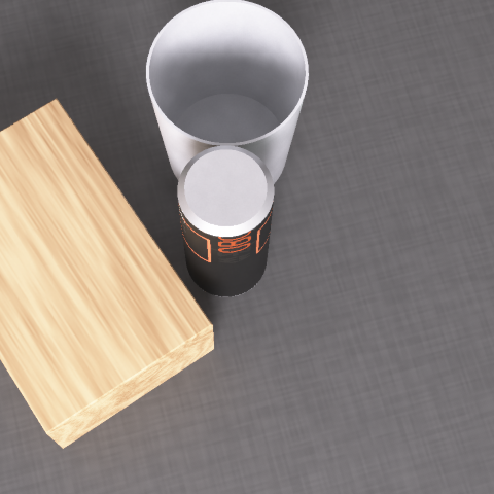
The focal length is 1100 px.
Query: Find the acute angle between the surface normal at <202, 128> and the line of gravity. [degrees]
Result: 0
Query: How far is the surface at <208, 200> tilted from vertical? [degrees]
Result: 90
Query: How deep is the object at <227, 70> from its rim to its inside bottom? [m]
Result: 0.111
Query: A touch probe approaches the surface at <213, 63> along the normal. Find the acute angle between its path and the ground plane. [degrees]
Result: 3
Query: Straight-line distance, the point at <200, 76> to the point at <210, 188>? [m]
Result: 0.153
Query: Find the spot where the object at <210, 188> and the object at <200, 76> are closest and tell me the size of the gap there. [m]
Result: 0.006
